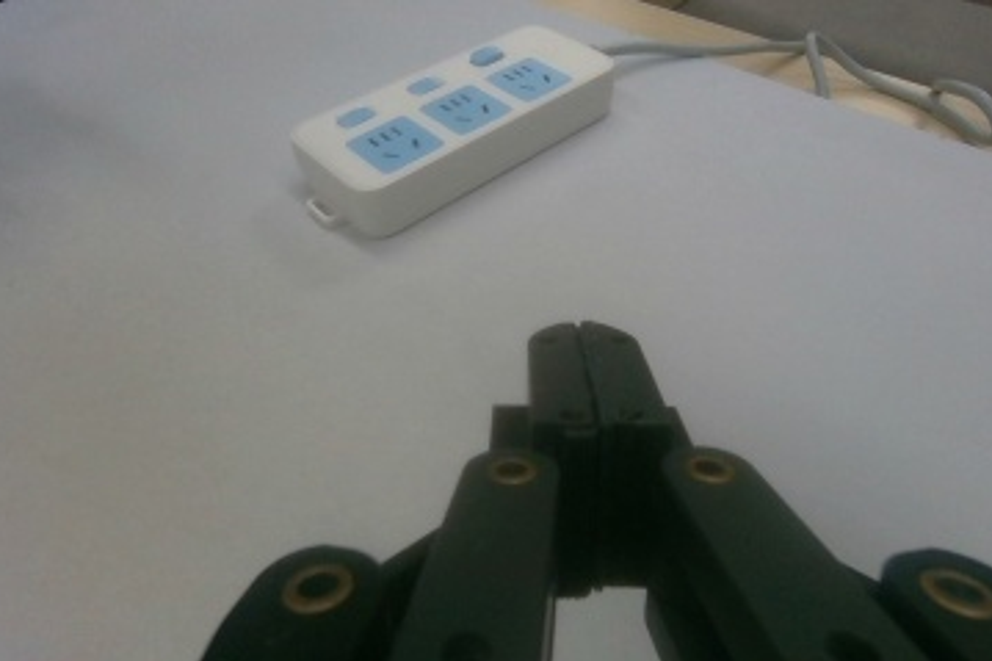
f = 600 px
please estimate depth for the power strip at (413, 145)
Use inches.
10.8 inches
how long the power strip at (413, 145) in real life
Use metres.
0.172 metres
